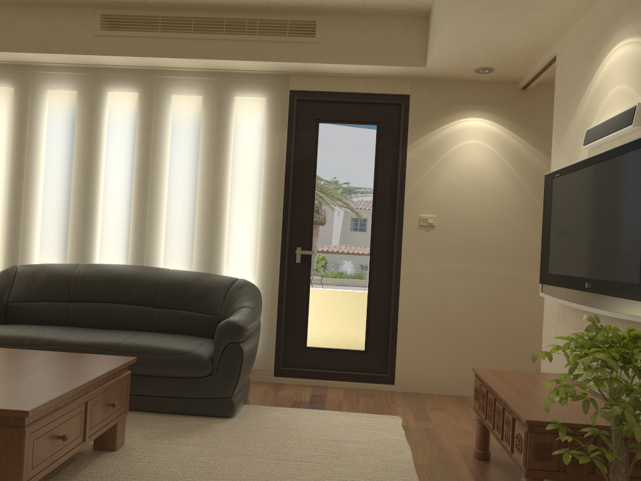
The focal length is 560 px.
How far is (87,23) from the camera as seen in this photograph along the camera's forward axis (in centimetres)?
449

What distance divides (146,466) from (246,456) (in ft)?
1.69

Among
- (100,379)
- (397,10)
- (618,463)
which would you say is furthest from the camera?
(397,10)

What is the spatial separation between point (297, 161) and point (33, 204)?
230cm

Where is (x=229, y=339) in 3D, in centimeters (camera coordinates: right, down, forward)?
(-60, 64, 363)

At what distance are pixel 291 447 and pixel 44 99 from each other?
12.0ft

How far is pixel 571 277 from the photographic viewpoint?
2.93 m

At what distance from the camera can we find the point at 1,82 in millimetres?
4815

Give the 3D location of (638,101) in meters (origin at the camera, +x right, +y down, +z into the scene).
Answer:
(1.47, -0.64, 2.57)

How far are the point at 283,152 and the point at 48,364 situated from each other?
253 cm

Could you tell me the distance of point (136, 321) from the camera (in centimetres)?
425

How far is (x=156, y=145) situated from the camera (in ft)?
15.5

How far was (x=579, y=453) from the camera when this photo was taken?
194 centimetres

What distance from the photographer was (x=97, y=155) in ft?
15.6

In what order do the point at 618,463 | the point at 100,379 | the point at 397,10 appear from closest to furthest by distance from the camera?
the point at 618,463 → the point at 100,379 → the point at 397,10

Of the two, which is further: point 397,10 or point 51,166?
point 51,166

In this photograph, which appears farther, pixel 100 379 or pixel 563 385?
pixel 100 379

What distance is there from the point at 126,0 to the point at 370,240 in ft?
8.92

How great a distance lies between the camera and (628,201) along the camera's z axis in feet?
7.78

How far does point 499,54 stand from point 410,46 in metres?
0.71

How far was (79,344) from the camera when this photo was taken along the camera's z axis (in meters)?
3.68

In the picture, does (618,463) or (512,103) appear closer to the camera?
(618,463)

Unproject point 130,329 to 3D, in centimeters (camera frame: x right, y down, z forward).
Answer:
(-146, 68, 425)
